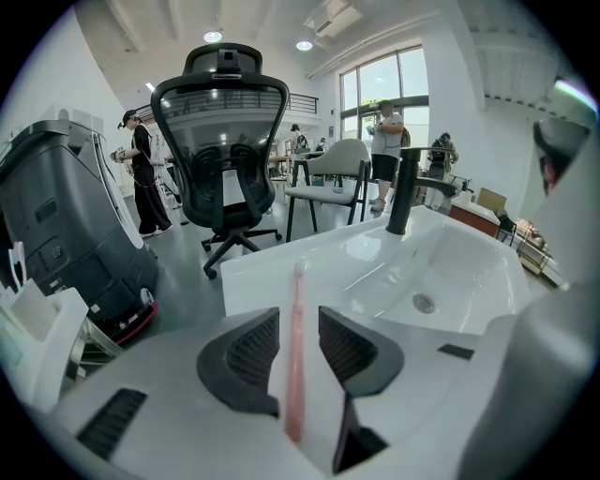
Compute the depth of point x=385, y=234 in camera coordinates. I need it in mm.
278 millimeters
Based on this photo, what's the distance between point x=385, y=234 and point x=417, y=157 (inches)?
6.7 inches
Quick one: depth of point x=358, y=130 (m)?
3.877 meters
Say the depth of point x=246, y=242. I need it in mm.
932 millimeters
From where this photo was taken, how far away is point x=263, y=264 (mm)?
202 millimeters
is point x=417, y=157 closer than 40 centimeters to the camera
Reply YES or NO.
YES
